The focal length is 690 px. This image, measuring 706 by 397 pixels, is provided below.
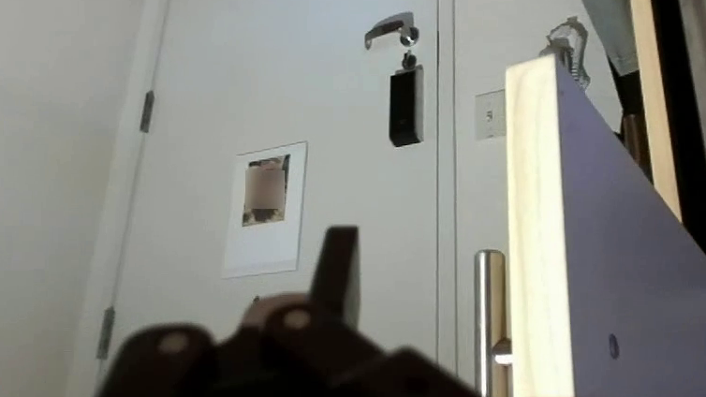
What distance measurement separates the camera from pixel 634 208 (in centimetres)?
27.9

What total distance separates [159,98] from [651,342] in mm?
2090

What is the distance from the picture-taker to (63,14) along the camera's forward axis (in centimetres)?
210.3

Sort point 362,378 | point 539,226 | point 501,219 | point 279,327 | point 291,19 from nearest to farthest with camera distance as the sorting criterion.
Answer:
1. point 362,378
2. point 279,327
3. point 539,226
4. point 501,219
5. point 291,19

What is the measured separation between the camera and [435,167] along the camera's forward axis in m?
1.546

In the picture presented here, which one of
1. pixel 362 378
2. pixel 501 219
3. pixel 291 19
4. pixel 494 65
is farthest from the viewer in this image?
pixel 291 19

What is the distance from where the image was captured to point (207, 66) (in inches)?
83.40

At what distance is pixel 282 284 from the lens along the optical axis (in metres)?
1.664

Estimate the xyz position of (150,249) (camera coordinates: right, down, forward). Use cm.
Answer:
(-55.5, 14.0, 196.1)

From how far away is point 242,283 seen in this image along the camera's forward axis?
1730mm

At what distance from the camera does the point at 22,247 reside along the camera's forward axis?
6.134ft

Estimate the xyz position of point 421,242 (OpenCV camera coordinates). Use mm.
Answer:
(152, 95, 1499)

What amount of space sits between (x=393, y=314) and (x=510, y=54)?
0.643 m

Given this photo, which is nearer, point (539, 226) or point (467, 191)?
point (539, 226)

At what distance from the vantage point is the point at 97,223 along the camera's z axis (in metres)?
2.080

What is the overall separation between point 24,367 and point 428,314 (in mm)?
1070

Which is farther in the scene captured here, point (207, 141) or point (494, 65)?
point (207, 141)

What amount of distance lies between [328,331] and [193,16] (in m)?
2.283

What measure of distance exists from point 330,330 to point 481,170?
139.9 cm

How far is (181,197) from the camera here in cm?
197.1

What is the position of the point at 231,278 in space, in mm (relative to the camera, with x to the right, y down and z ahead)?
(-299, 199, 1755)

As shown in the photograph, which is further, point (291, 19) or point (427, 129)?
point (291, 19)

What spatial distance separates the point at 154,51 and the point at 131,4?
19.3 centimetres
